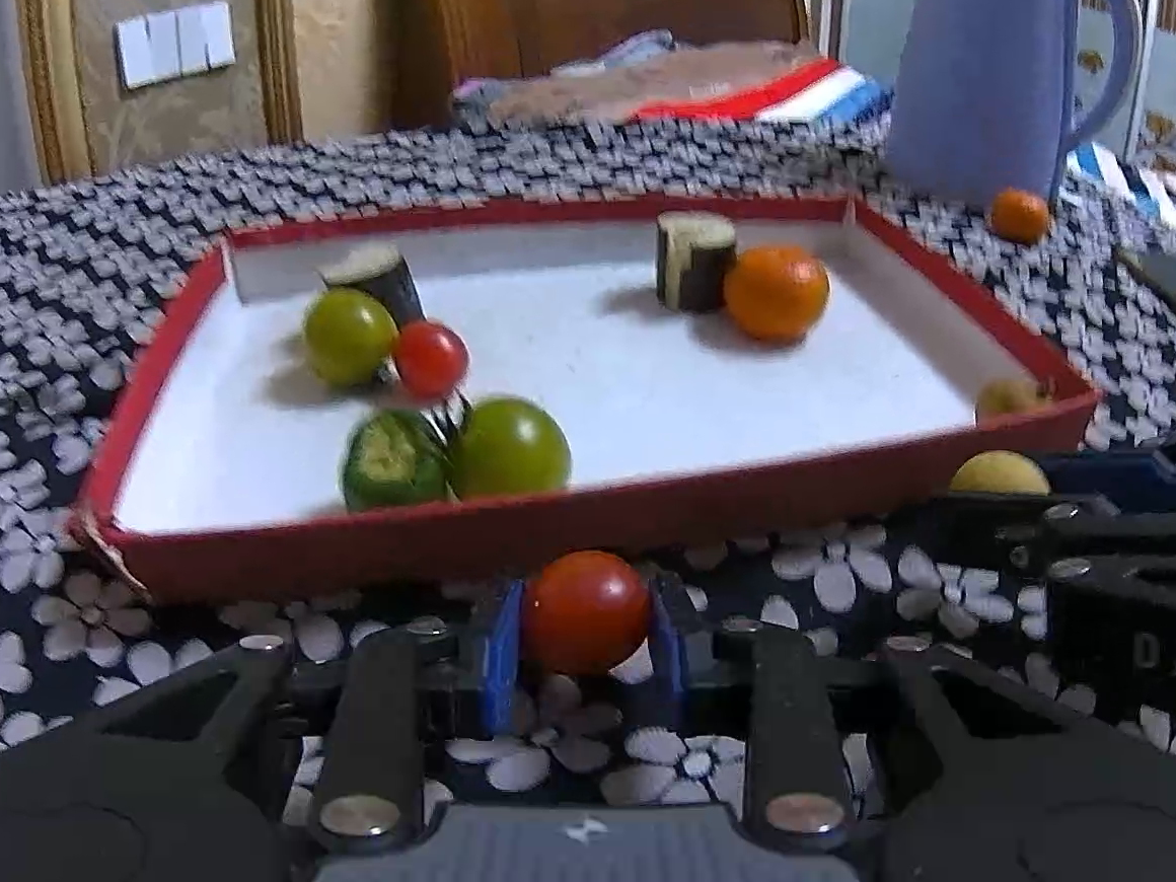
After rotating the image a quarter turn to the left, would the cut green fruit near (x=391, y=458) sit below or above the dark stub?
Below
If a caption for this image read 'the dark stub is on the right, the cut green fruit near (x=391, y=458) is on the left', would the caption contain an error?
No
